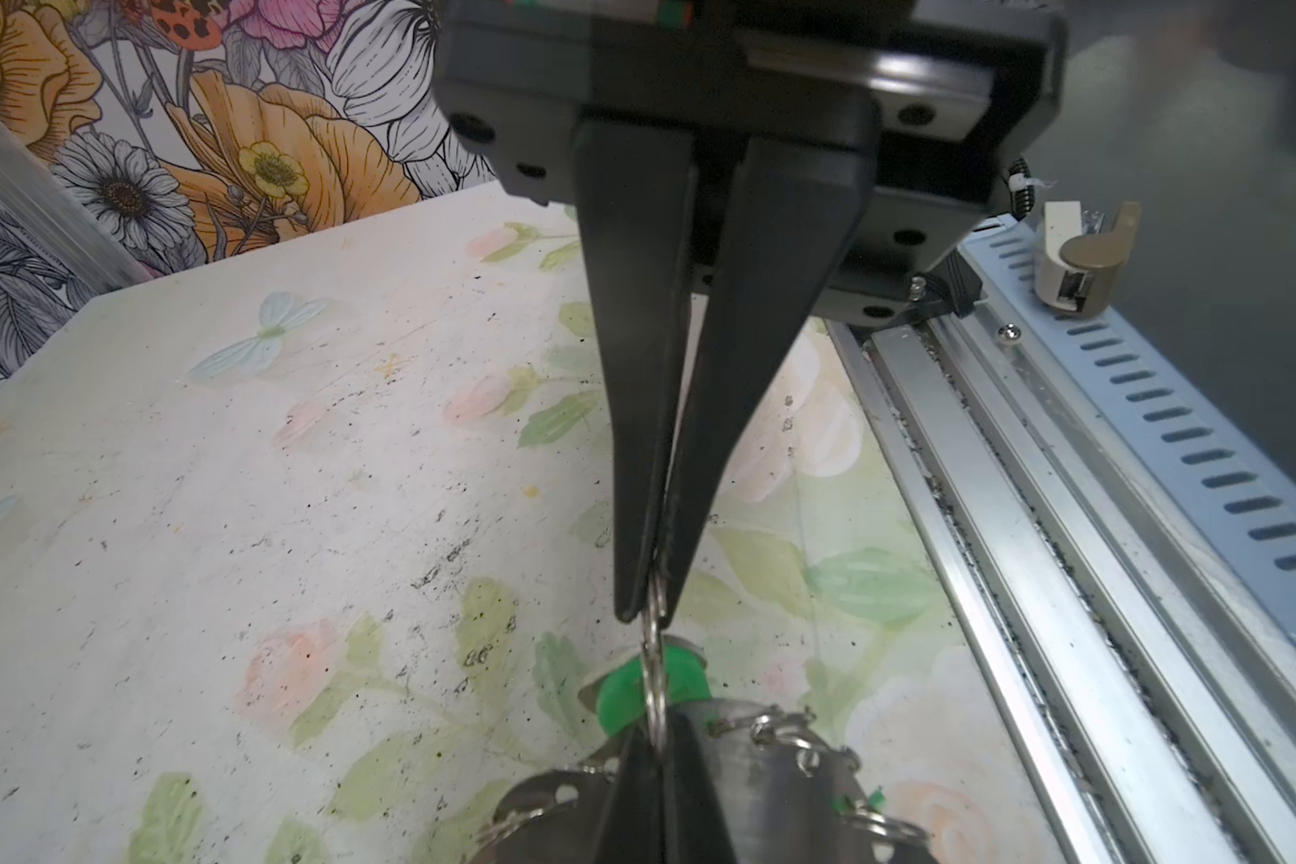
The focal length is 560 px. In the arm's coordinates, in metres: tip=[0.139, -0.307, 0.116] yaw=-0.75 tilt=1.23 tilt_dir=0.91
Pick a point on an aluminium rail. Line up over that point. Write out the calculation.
Aluminium rail: pixel (1006, 561)
Where the gripper would land: (746, 862)
Offset right in the picture ≈ 0.108 m
Offset up in the picture ≈ 0.085 m
Picture right, in the arm's axes = (cos(yaw), sin(yaw)) = (cos(-0.75), sin(-0.75)) = (0.732, -0.682)
Picture up, in the arm's axes = (-sin(yaw), cos(yaw)) = (0.682, 0.732)
Move = offset right × picture right + offset up × picture up = 0.108 × (0.732, -0.682) + 0.085 × (0.682, 0.732) = (0.137, -0.011) m
New position = tip + move = (0.139, -0.307) + (0.137, -0.011) = (0.276, -0.318) m
Distance to move = √(0.137² + (-0.011)²) = 0.137 m
Lined up to begin with (within 0.02 m)? 0.137 ≥ 0.02, so no
